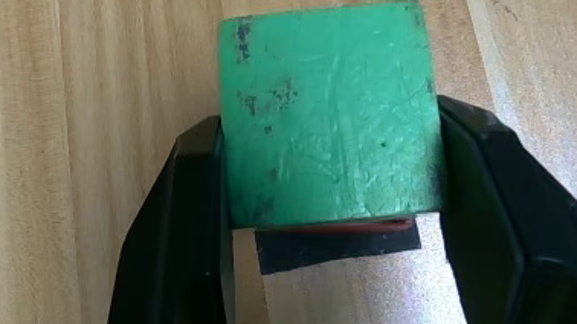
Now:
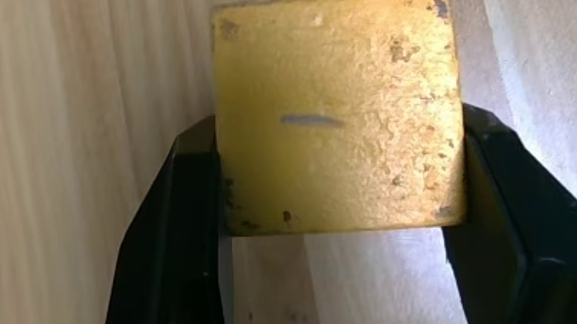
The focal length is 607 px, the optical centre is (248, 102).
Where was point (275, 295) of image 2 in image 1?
out of view
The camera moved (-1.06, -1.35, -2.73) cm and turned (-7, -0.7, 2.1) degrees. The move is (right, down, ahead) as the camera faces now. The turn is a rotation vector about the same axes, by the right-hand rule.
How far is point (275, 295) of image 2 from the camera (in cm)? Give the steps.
In image 1: out of view, so can't triangulate
Depth by eye ≈ 21.5 cm
